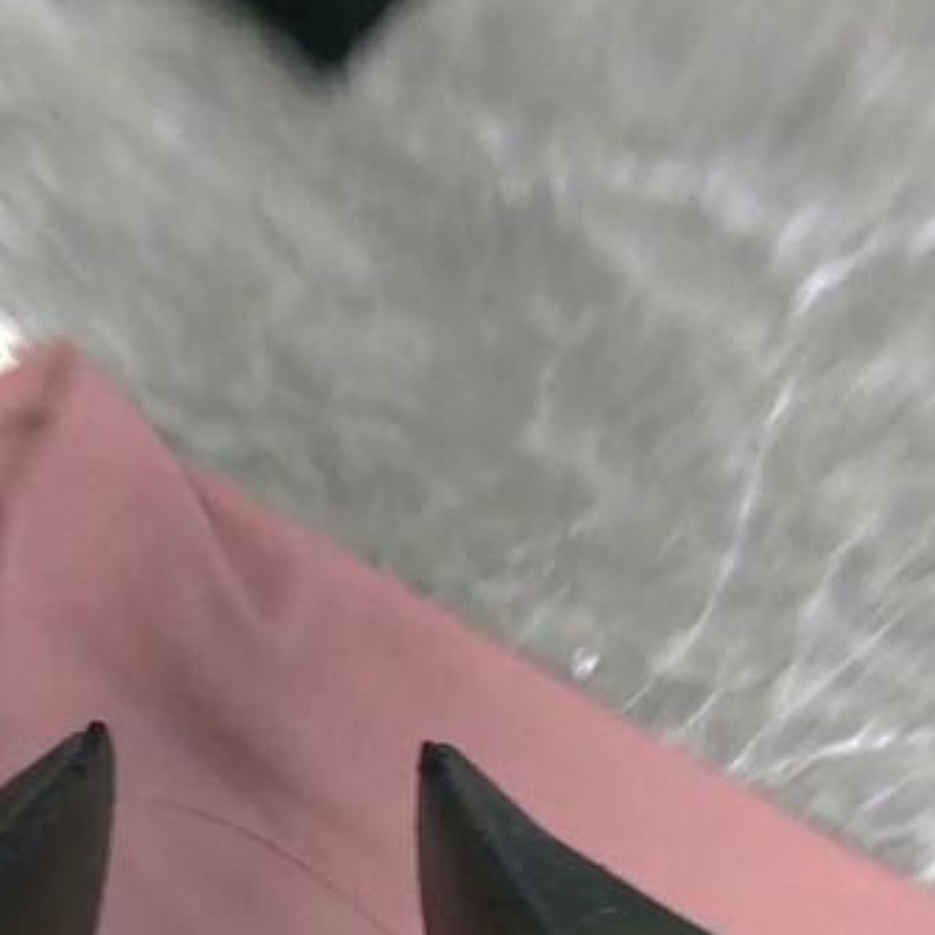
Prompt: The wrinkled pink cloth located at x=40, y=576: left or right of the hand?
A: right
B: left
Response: B: left

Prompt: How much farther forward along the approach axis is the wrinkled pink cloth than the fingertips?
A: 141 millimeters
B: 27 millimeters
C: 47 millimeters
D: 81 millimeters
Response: D: 81 millimeters

